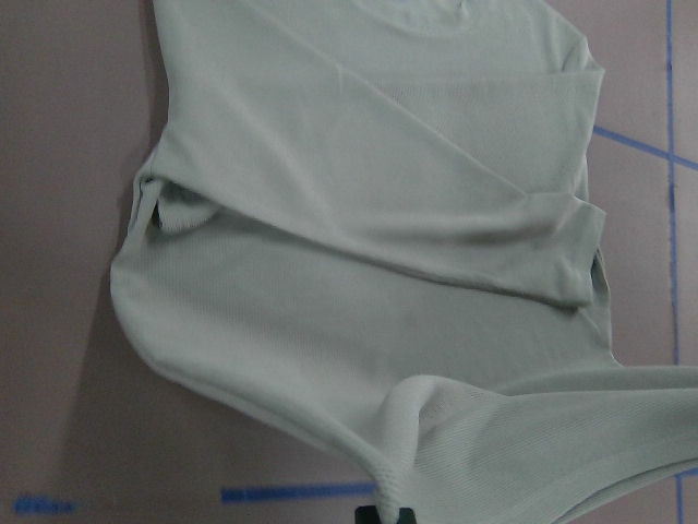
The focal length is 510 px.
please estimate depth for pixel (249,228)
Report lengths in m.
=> 0.419
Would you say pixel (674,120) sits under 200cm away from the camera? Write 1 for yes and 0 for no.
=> 1
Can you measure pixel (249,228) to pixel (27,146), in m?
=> 0.167
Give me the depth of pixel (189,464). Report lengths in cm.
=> 38.4
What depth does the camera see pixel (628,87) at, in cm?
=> 65.7
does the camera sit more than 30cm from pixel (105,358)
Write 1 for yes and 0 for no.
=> 1
